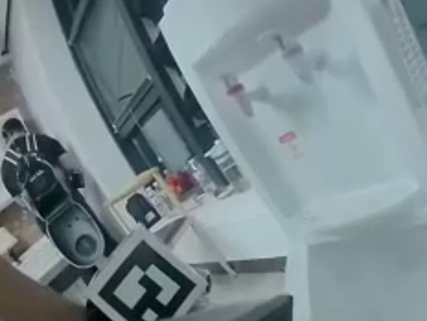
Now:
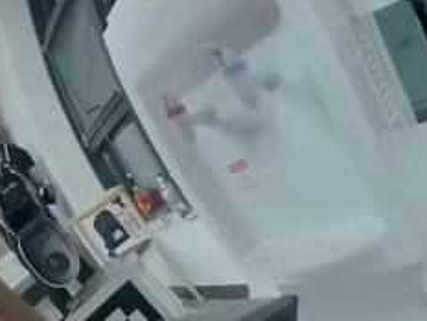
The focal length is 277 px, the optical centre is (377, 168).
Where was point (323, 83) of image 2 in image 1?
[368, 62]
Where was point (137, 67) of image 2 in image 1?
[196, 50]
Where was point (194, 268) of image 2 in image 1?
[225, 244]
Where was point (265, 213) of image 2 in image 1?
[311, 177]
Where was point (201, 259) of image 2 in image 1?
[231, 236]
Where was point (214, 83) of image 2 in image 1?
[270, 64]
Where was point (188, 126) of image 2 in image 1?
[246, 101]
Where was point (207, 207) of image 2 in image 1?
[257, 173]
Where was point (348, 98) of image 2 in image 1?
[389, 74]
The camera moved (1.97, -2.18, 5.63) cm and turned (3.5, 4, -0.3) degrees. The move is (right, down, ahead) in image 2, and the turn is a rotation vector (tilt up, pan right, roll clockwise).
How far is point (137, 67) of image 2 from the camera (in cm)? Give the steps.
Match in image 1: (196, 50)
Lens distortion: too large to triangulate
Depth ≈ 27.5 cm
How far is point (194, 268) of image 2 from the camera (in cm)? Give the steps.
Match in image 1: (225, 244)
Lens distortion: too large to triangulate
Depth ≈ 109.9 cm
